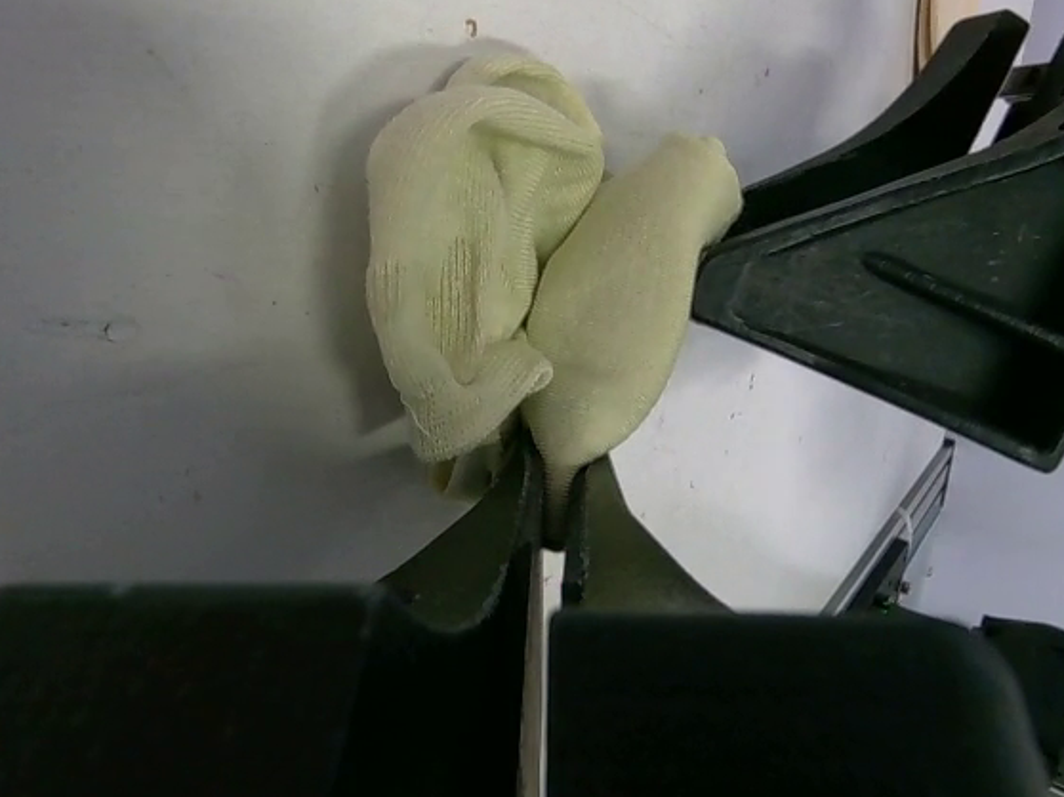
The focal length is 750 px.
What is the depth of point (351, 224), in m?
0.117
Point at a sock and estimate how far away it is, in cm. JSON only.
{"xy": [614, 290], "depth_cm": 13.7}
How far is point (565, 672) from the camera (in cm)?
3.2
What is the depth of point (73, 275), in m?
0.087
